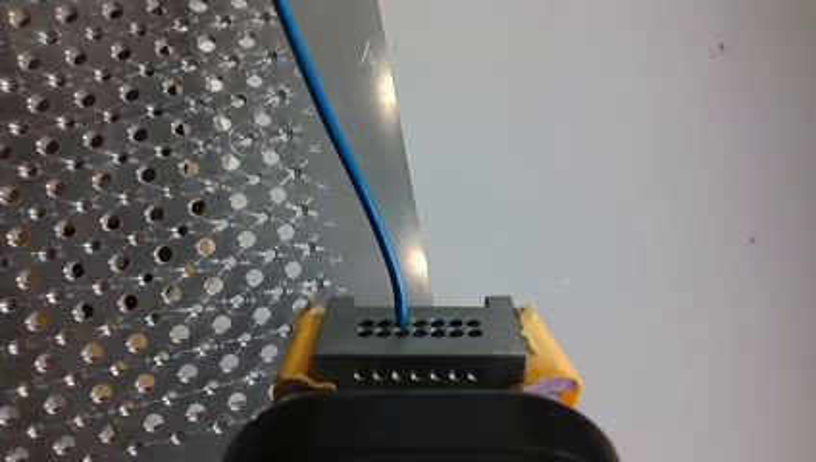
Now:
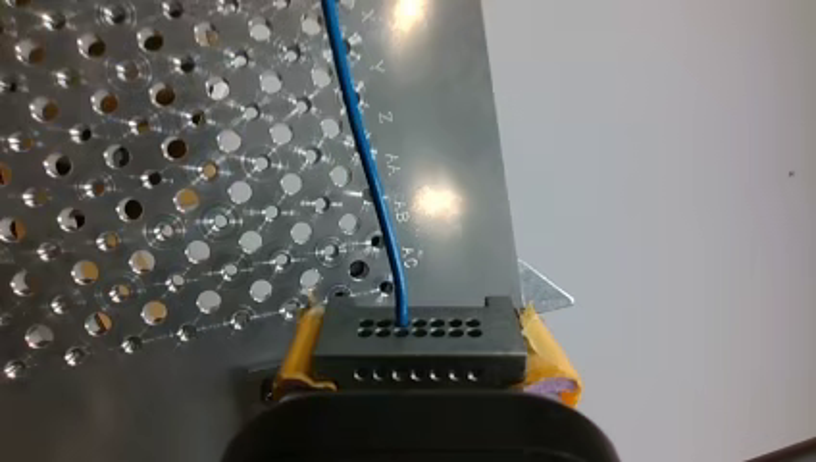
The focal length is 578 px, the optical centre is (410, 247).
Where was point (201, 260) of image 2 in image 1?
[182, 340]
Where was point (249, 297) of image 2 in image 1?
[219, 368]
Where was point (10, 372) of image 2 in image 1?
[33, 432]
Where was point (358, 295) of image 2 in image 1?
hidden
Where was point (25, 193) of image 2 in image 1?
[48, 294]
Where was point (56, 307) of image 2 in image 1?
[69, 380]
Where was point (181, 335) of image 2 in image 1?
[166, 400]
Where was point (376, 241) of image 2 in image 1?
hidden
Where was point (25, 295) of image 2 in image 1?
[47, 371]
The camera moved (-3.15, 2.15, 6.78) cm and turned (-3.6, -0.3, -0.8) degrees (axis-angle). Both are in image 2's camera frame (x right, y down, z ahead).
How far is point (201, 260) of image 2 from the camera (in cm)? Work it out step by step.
Same point in image 1: (182, 340)
Lens distortion: small
With the camera's turn undone = (182, 340) rotated by (3.6, 0.3, 0.8) degrees = (186, 300)
Disparity in y = 300 − 260 = 40 px
Pixels from centre = 300 − 247 = 53 px
Depth = (focal length × move down − pixels from centre × move ahead) / disparity = (578 × 2.15 − 53 × 6.78) / 40 = (1242.7 − 359.34) / 40 = 883.36 / 40 = 22.1 cm
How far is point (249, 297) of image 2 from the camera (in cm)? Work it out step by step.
Same point in image 1: (219, 368)
Lens distortion: small
With the camera's turn undone = (219, 368) rotated by (3.6, 0.3, 0.8) degrees = (223, 328)
Disparity in y = 328 − 297 = 31 px
Pixels from centre = 328 − 247 = 81 px
Depth = (focal length × move down − pixels from centre × move ahead) / disparity = (578 × 2.15 − 81 × 6.78) / 31 = (1242.7 − 549.18) / 31 = 693.52 / 31 = 22.4 cm
